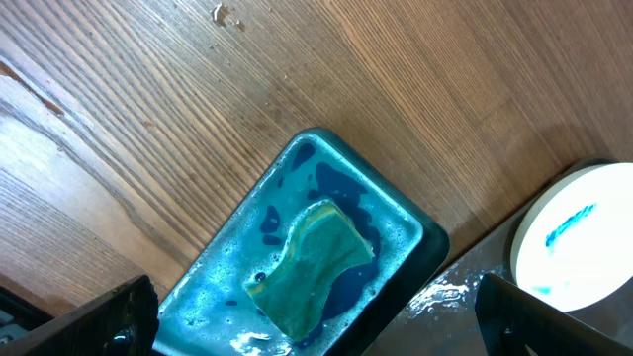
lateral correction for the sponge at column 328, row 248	right 0.4 in
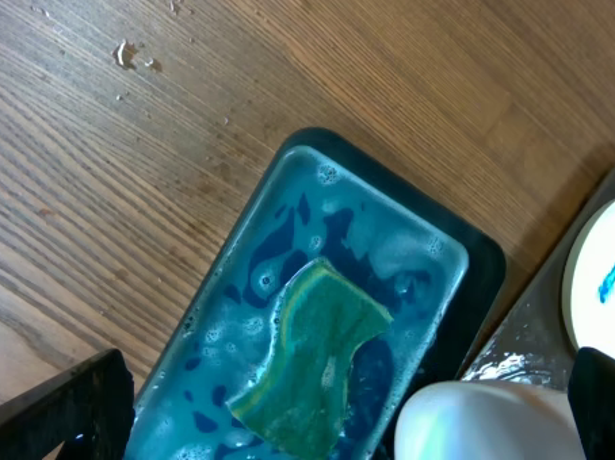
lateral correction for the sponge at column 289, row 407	left 1.7 in
